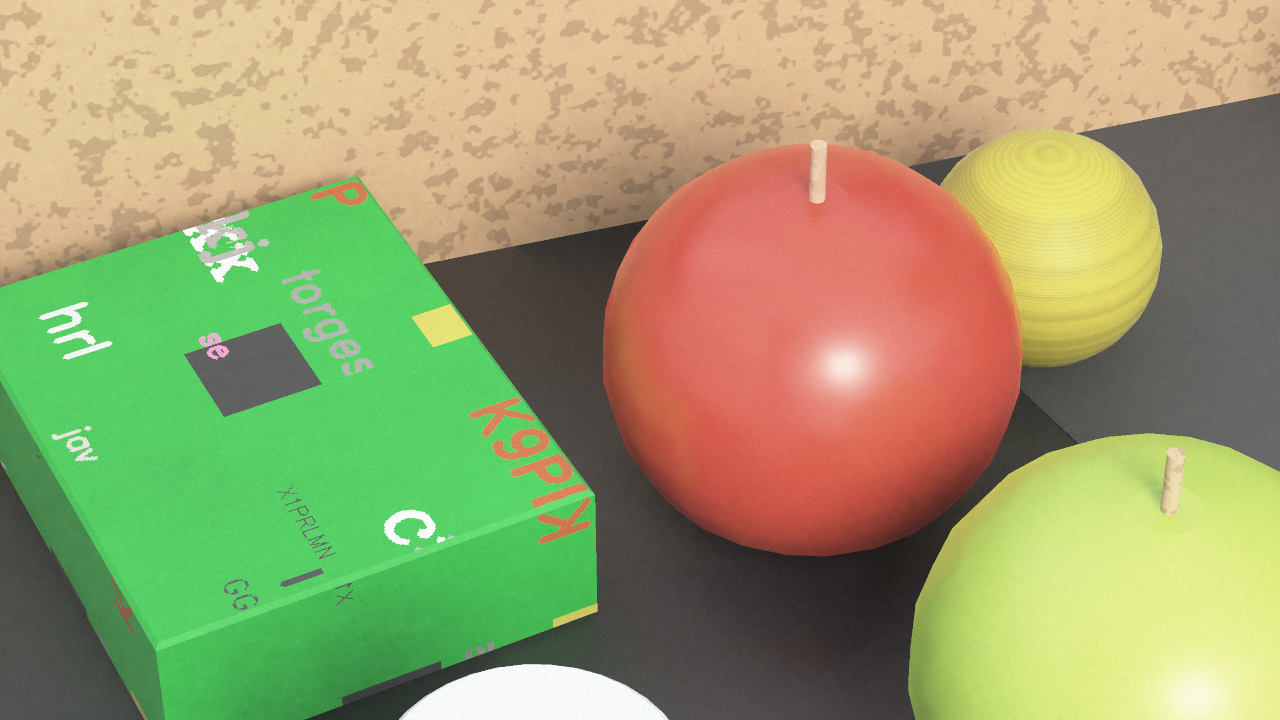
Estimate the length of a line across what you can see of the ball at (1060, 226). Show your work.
Physical span ≈ 3.8 cm
Endpoints: (1017, 131), (1114, 342)
Span in the image = sqrt((1114 - 1017)^2 + (342 - 131)^2) = 232 px
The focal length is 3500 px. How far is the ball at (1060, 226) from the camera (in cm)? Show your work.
Depth = focal length * physical span / span in the image = 3500 * 3.8 / 232 = 57.3 cm
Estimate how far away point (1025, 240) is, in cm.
56.4
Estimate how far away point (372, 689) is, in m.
0.533
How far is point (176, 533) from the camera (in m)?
0.523
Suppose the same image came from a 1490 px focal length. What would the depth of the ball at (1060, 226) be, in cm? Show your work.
Depth = focal length * physical span / span in the image = 1490 * 3.8 / 232 = 24.4 cm
